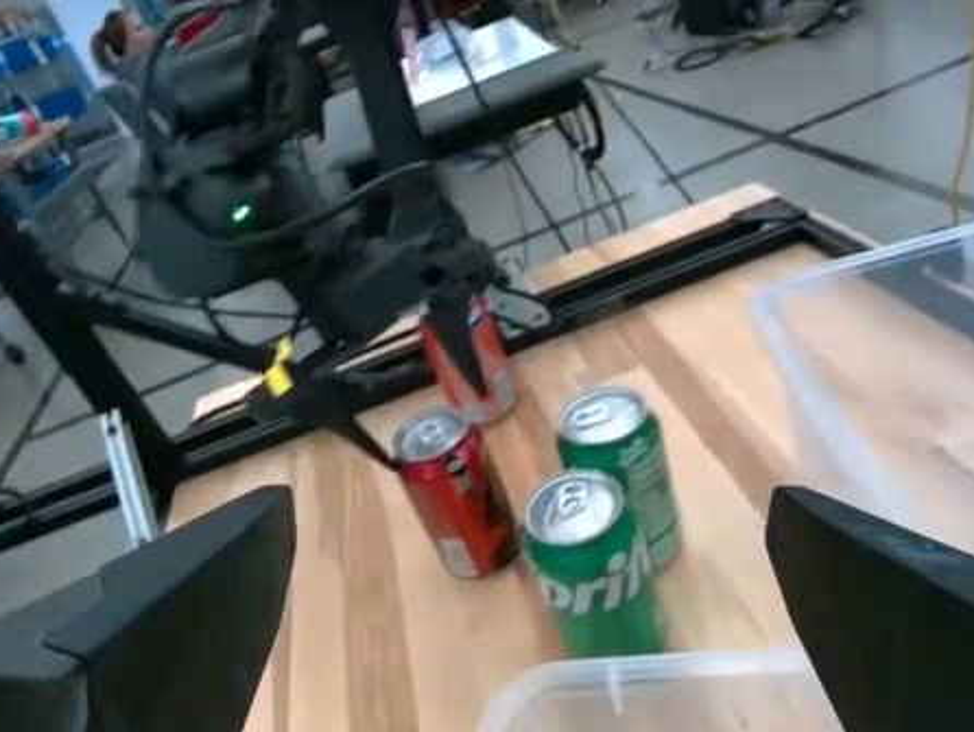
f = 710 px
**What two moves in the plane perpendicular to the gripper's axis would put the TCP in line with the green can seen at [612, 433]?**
right 0.08 m / down 0.11 m

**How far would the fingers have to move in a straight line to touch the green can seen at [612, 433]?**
around 0.32 m

